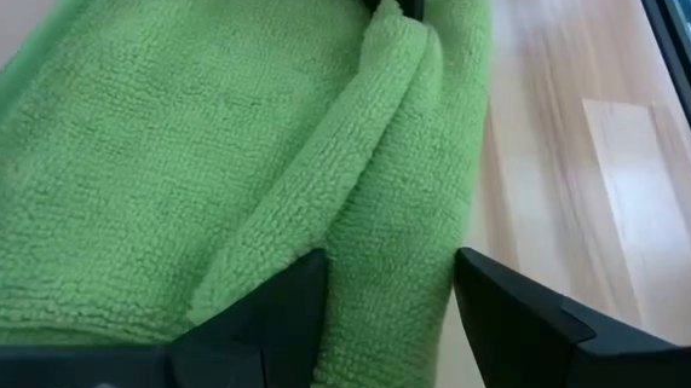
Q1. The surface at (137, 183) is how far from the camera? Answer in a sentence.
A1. Its depth is about 10.8 centimetres.

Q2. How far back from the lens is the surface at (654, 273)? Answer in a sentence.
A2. That's 13.6 centimetres.

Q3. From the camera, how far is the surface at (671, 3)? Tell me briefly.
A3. Maybe 19.6 centimetres.

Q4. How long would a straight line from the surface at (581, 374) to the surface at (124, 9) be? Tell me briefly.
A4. Around 14.9 centimetres.

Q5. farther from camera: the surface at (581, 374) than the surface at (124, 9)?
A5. No.

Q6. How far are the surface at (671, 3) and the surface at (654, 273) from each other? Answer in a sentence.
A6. That's roughly 15.0 centimetres.

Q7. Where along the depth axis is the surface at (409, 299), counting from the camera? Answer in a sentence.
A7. The surface at (409, 299) sits about 9.9 centimetres away.

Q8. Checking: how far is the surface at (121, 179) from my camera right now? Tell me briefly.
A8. Depth: 10.7 centimetres.

